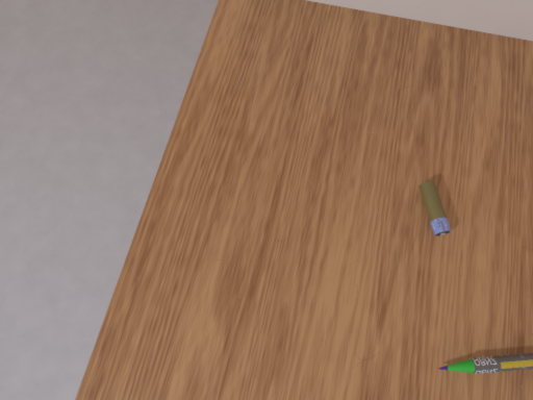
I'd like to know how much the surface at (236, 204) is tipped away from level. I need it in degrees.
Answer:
0
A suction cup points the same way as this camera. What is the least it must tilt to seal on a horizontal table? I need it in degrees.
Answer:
21
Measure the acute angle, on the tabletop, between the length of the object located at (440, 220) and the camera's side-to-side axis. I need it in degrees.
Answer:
80
